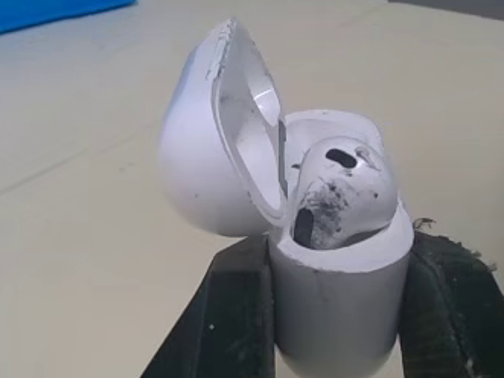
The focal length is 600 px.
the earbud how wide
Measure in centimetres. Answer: 1.4 cm
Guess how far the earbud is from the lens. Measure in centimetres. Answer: 7.7 cm
